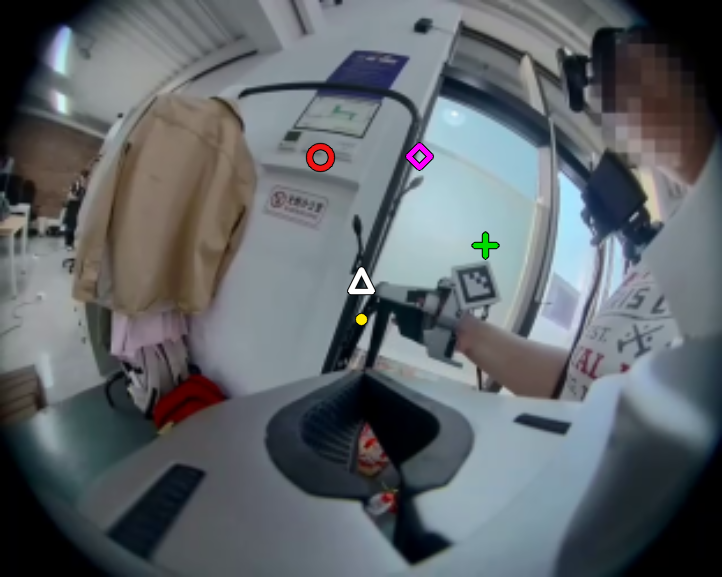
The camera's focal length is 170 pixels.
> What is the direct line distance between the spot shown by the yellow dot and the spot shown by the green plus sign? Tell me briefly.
It's about 93.1 centimeters.
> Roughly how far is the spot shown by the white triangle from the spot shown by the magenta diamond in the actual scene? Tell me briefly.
About 97.6 centimeters, straight-line.
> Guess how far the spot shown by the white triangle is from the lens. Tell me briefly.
Depth: 34.0 centimeters.
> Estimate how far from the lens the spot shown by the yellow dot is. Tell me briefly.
33.7 centimeters from the camera.
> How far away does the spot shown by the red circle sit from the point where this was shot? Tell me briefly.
About 51.3 centimeters from the camera.
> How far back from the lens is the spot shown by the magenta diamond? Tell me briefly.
83.5 centimeters or so.
